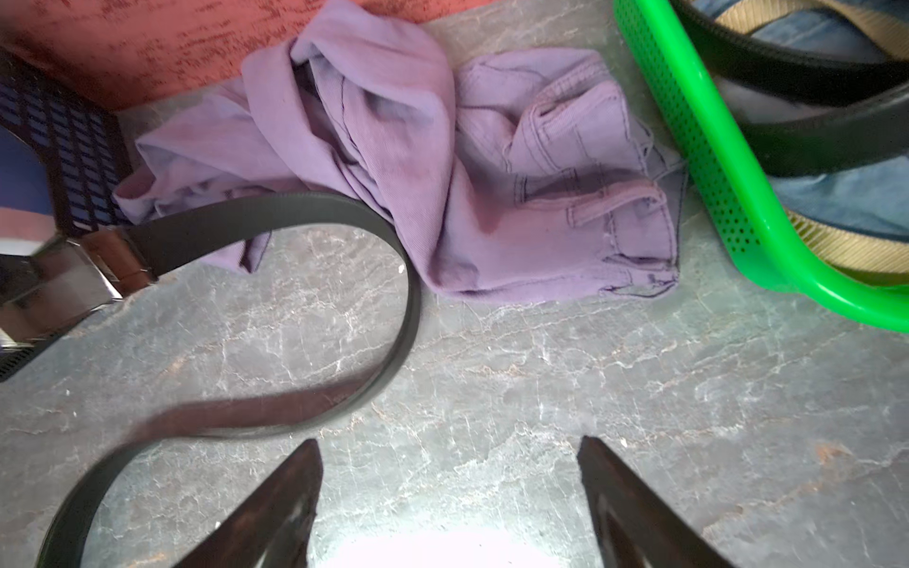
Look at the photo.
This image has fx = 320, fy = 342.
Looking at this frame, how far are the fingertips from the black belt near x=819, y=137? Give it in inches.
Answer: 9.2 in
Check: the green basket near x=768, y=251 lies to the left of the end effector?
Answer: No
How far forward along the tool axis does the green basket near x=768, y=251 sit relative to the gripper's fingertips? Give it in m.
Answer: 0.102 m
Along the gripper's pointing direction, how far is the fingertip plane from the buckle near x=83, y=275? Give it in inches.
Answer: 4.3 in
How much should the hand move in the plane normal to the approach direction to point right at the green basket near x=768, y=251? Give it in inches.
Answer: Right by 6.9 in and up by 0.9 in
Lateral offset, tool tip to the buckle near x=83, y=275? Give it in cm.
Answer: Left by 22.3 cm
